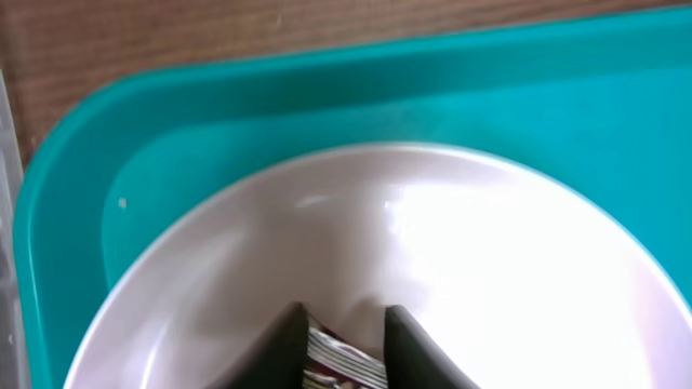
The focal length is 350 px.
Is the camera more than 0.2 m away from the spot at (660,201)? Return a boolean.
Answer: false
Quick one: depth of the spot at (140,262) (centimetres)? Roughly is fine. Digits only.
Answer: 9
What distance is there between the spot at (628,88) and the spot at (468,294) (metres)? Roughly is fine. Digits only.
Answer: 0.09
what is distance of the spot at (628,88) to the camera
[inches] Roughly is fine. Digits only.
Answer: 5
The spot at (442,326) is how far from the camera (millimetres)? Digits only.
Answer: 114
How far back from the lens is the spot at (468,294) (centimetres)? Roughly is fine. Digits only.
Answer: 11
